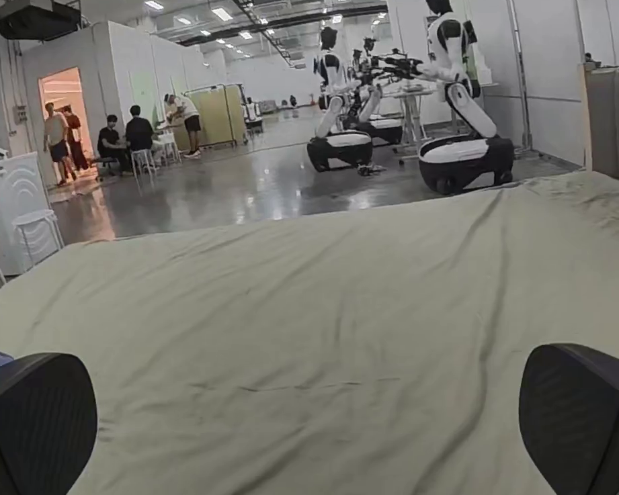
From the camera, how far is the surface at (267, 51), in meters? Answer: Close to 7.738 meters.
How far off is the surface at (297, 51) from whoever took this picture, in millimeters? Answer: I'd estimate 7545 millimeters.
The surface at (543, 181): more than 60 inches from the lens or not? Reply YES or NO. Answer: NO
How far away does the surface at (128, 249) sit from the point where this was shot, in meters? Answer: It's about 1.174 meters away.
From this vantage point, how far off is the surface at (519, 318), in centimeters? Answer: Maybe 54.3 centimeters.
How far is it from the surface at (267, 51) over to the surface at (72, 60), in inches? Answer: Just about 168.5 inches.
